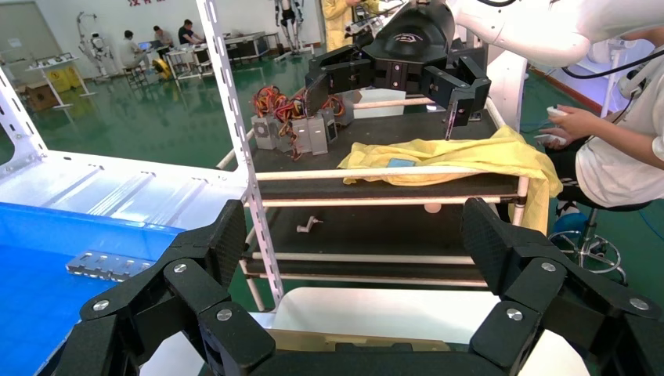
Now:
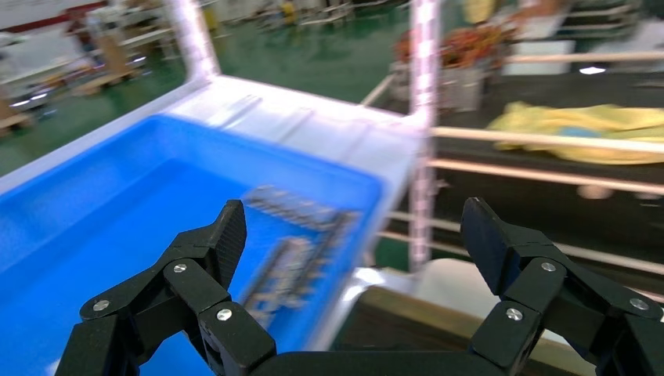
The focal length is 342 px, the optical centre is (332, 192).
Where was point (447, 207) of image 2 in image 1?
[322, 239]
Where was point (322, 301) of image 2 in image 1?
hidden
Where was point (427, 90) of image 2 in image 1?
[244, 148]
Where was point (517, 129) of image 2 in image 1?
[357, 165]
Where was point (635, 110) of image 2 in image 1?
[436, 141]
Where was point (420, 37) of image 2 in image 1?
[226, 109]
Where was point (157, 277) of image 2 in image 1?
on the gripper
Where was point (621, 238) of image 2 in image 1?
[455, 241]
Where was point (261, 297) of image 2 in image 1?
hidden
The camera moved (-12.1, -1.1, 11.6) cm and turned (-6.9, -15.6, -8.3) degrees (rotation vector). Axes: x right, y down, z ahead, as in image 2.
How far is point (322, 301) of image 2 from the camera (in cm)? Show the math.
In image 1: hidden, so can't triangulate
Estimated depth: about 27.8 cm
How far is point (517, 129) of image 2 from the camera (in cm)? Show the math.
In image 1: (357, 165)
Lens distortion: small
Corrected for the turn = (357, 165) rotated by (6.9, 15.6, 8.3) degrees = (463, 131)
Shift in x = 463 - 517 = -54 px
Pixels from centre = 463 - 332 = 131 px
Depth = (focal length * move right - pixels from centre * move ahead) / shift = (342 * (-12.1) - 131 * 11.6) / (-54) = (-4138.2 - 1519.6) / (-54) = -5657.8 / (-54) = 104.8 cm
